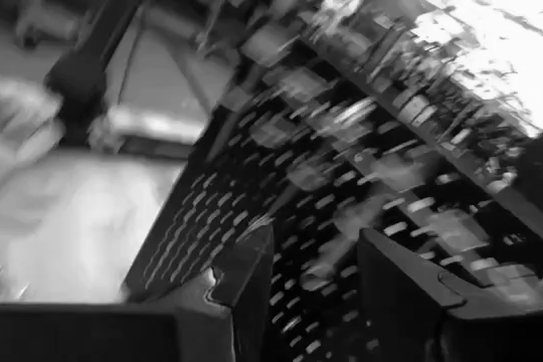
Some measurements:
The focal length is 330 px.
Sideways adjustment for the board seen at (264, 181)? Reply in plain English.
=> Measured sideways from the fingers, the position of the board seen at (264, 181) is 28 mm left.
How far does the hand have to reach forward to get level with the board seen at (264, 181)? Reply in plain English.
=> The approach depth from the fingertips to the board seen at (264, 181) is about 141 mm.
